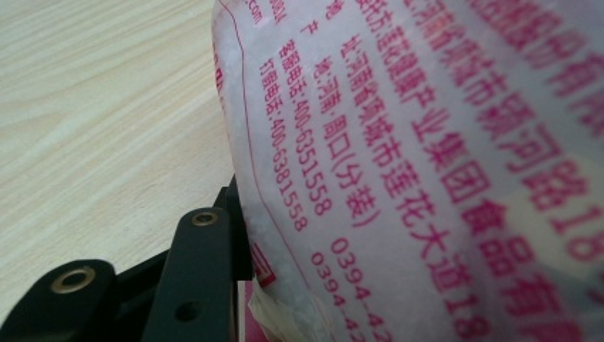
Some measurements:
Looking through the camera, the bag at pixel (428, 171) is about two inches away.
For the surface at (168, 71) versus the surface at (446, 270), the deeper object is the surface at (168, 71).
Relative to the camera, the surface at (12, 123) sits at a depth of five inches.
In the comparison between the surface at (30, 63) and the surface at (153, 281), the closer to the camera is the surface at (153, 281).
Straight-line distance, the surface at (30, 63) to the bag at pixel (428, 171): eight inches.
